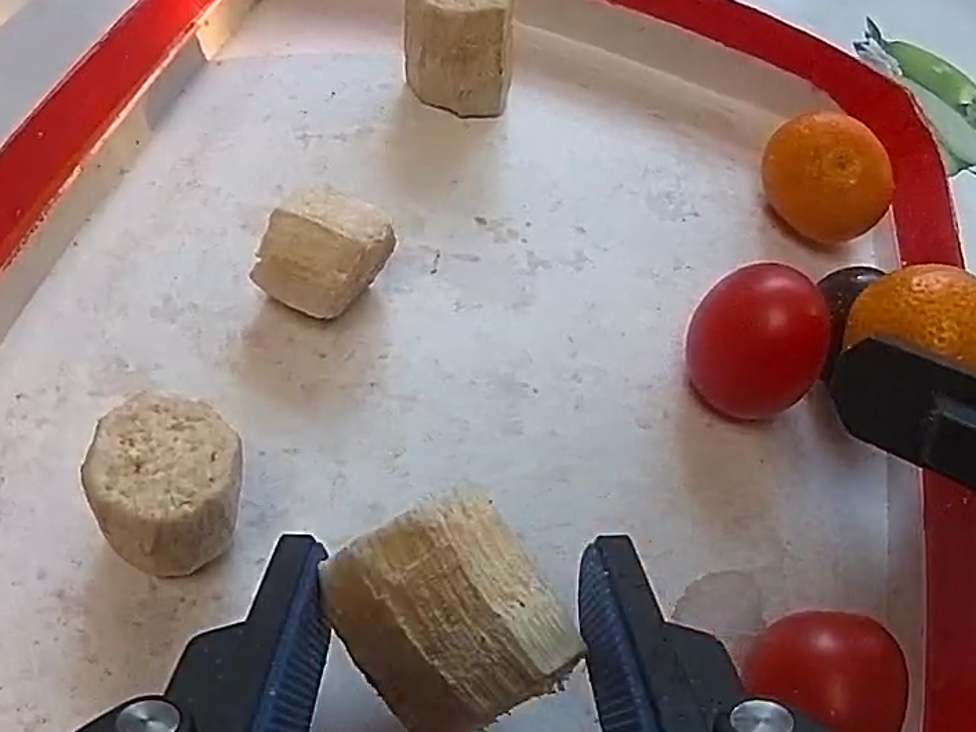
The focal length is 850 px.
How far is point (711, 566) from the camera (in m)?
0.16
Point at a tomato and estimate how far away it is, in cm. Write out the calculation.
Pixel: (758, 334)
Edge pixels: (722, 411), (793, 269)
Span in the image = √((793 - 722)² + (411 - 269)²) = 159 px
Real span ≈ 3.3 cm
Distance = focal length × real span / span in the image = 850 × 3.3 / 159 = 17.6 cm
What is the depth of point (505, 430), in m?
0.17
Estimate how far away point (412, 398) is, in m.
0.17
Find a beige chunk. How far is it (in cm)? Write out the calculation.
Pixel: (436, 602)
Edge pixels: (385, 523), (507, 711)
Span in the image = √((507 - 385)² + (711 - 523)²) = 224 px
Real span ≈ 2.9 cm
Distance = focal length × real span / span in the image = 850 × 2.9 / 224 = 11.0 cm
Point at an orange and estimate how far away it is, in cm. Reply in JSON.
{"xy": [827, 171], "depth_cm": 19.8}
